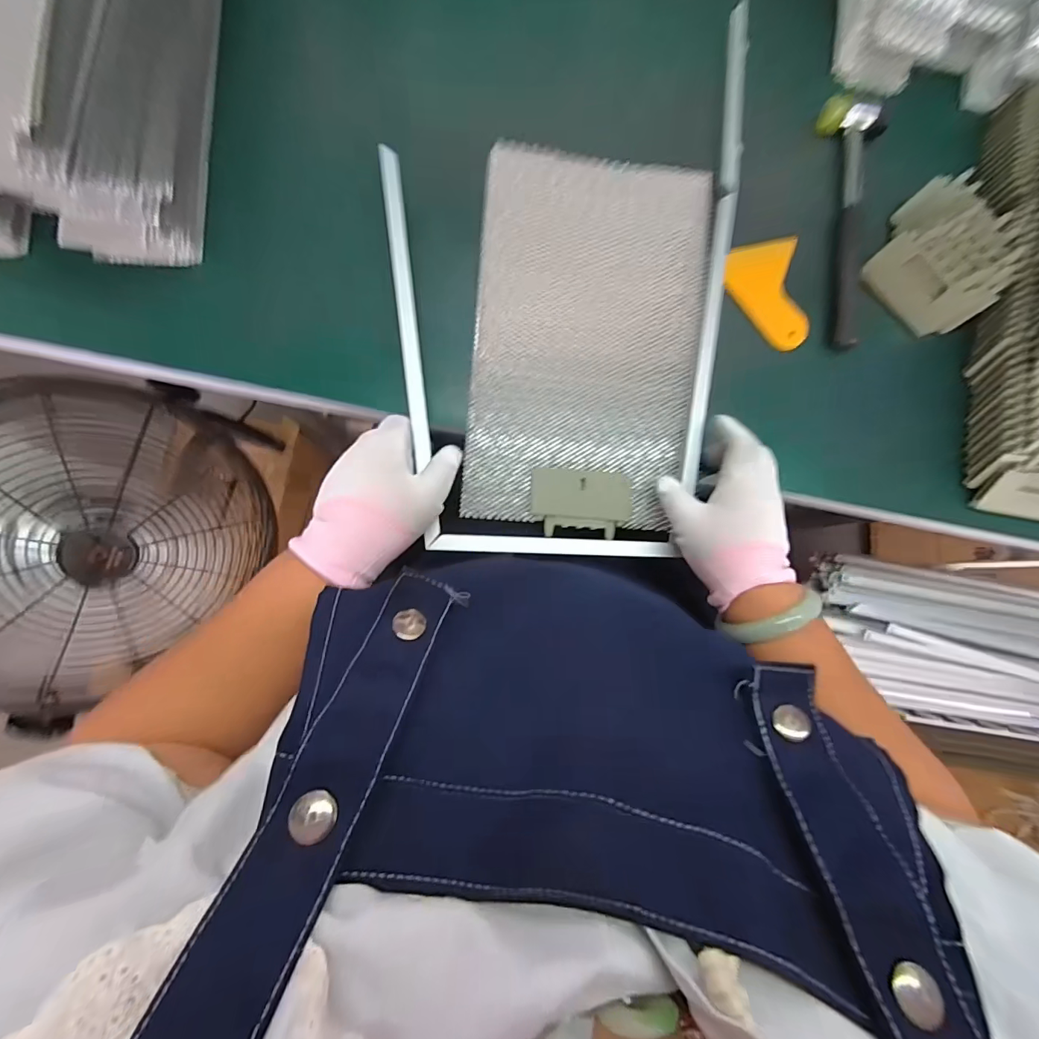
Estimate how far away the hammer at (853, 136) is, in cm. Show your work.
Edges: (849, 91), (849, 349)
Real size across the view ~ 23.8 cm
Size in the image = 349 - 91 = 258 px
Focal length ~ 460 px
Depth = focal length * real size / size in the image = 460 * 23.8 / 258 = 42.4 cm
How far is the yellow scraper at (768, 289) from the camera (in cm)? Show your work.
Edges: (765, 241), (781, 352)
Real size across the view ~ 10.5 cm
Size in the image = sqrt((781 - 765)**2 + (352 - 241)**2) = 112 px
Depth = focal length * real size / size in the image = 460 * 10.5 / 112 = 43.1 cm
